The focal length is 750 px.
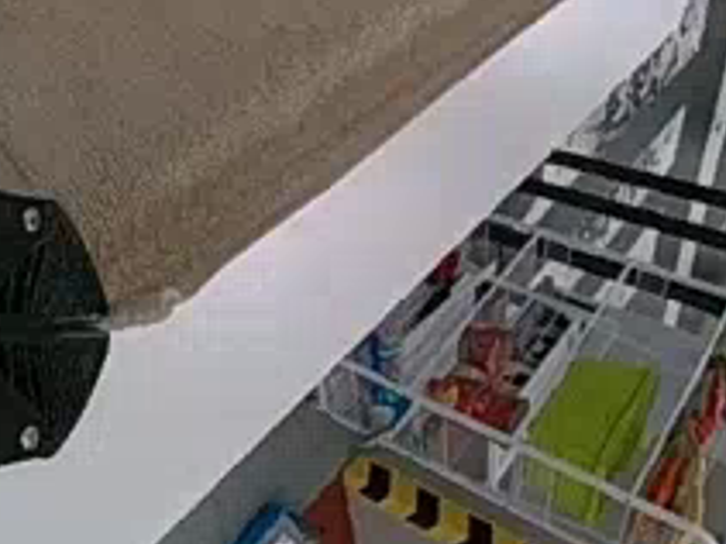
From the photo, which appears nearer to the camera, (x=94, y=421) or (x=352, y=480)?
(x=94, y=421)

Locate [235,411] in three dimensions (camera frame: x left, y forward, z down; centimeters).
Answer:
(8.6, 49.6, 9.4)

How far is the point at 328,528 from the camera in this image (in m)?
2.596

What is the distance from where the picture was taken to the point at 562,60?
75.6 cm

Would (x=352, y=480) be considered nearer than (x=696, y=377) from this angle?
No

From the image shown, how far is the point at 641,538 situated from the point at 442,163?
1.266 m

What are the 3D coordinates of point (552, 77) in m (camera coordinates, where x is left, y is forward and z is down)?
(-0.185, 0.748, -0.189)

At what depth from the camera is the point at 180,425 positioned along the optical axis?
1.497ft

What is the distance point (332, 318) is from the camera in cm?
55.9

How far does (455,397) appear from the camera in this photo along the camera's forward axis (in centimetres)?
184.0

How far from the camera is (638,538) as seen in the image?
1564 millimetres

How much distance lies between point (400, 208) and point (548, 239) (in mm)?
1668

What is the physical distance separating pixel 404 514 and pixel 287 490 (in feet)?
1.358

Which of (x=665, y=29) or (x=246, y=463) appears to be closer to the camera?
(x=665, y=29)

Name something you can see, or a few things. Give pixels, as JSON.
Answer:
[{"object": "towel", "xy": [184, 84]}]

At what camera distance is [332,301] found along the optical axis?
1.813ft

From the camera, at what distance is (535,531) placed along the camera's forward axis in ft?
7.035

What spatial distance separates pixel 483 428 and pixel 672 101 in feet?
11.124
